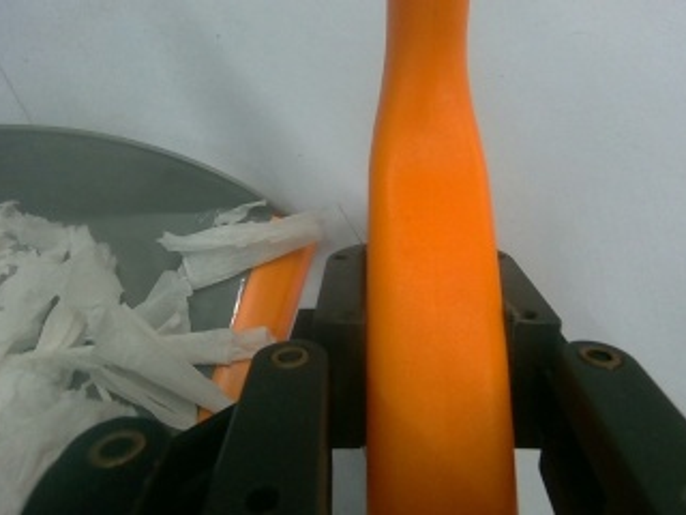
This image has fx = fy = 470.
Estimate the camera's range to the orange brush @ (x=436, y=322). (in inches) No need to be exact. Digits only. 3
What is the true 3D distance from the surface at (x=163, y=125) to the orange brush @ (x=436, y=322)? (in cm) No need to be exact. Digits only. 15
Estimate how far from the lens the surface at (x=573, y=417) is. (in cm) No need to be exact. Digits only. 6
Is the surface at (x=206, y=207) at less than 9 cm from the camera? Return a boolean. false
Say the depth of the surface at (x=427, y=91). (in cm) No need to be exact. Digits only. 9
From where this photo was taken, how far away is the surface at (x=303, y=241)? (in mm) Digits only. 158
